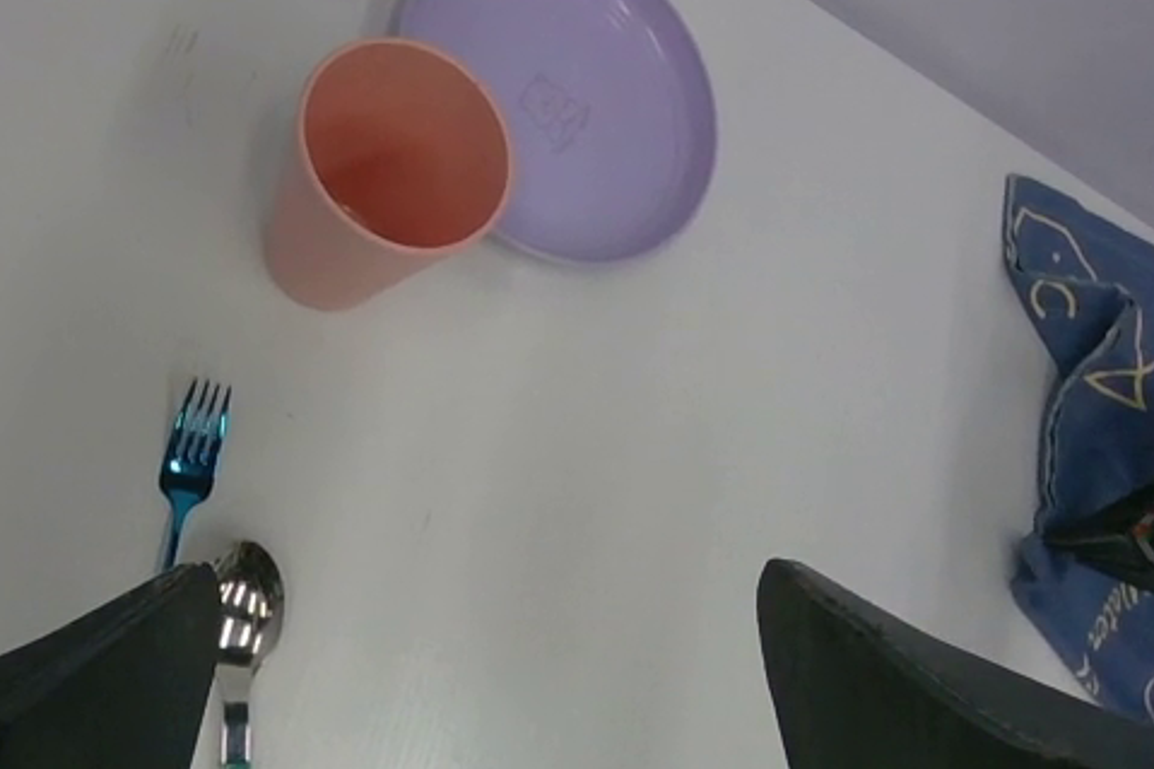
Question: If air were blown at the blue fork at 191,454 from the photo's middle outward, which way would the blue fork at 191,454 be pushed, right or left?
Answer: left

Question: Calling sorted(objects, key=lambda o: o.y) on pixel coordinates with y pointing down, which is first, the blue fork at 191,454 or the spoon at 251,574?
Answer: the blue fork

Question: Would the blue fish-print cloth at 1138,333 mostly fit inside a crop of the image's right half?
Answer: yes

